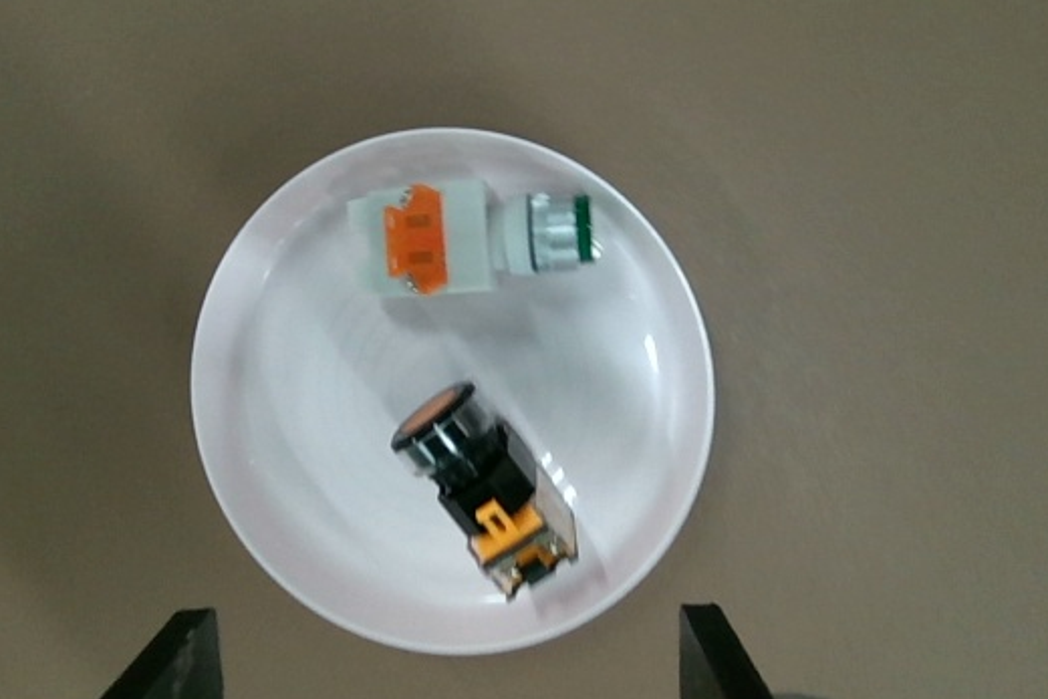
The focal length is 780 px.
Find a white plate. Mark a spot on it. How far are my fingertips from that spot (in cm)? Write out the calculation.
Where the fingertips would meet: at (449, 619), depth ≈ 16.4 cm
White plate: at (591, 357), depth ≈ 27.9 cm
Forward = object depth - fingertip depth = 27.9 - 16.4 = 11.5 cm
Right of the fingertips ≈ 4.3 cm
Down from the fingertips ≈ -5.2 cm
Straight-line distance = √(forward² + right² + down²) = √(11.5² + 4.3² + (-5.2)²) = 13.3 cm
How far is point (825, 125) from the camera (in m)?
0.27
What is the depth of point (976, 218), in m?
0.26
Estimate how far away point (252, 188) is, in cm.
29.1
